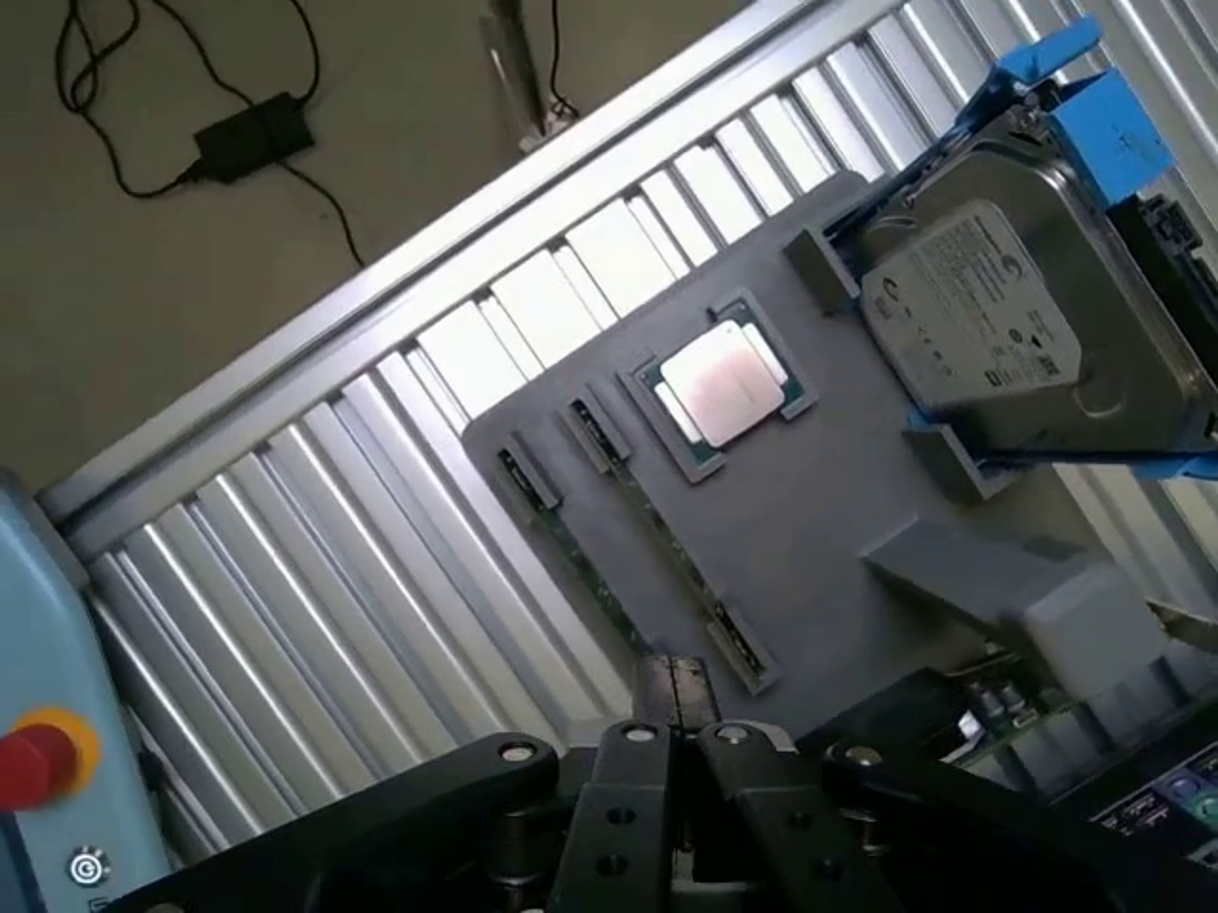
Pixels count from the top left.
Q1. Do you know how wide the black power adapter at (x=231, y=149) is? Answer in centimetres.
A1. 9.1

